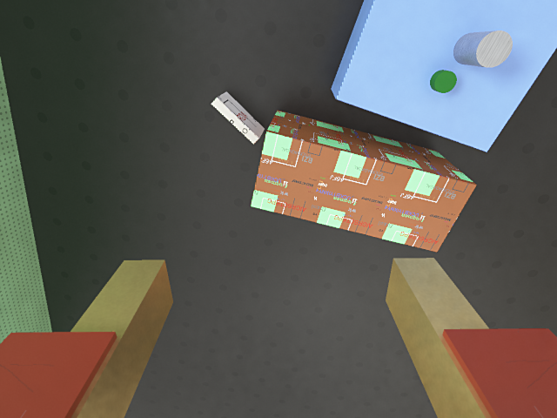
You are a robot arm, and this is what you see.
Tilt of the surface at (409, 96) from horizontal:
0°
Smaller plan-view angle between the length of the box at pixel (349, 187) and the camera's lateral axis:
13°
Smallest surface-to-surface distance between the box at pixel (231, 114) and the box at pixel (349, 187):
1 centimetre
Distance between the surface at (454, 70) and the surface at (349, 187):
12 centimetres
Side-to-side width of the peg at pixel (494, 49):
2 centimetres
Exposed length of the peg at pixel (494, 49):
4 centimetres
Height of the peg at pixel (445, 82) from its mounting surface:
1 centimetre
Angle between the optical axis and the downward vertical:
28°
